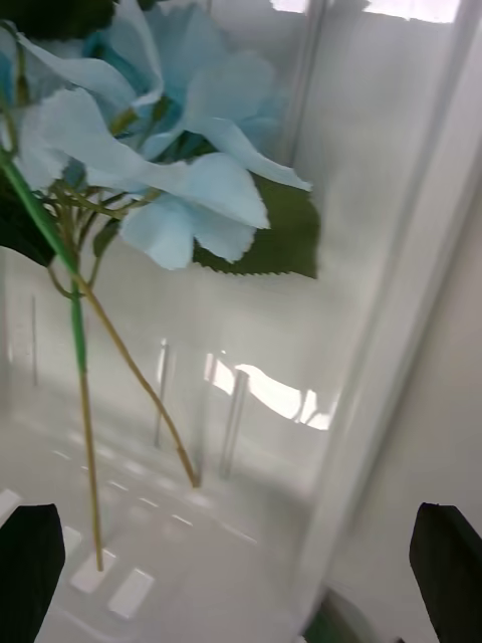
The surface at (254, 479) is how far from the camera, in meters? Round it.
roughly 0.23 m
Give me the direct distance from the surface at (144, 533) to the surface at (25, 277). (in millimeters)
roughly 185 mm
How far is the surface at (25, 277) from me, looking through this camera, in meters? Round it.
roughly 0.27 m
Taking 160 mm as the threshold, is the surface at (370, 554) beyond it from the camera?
yes
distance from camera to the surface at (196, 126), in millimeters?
roughly 114 mm
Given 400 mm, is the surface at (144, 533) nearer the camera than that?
yes
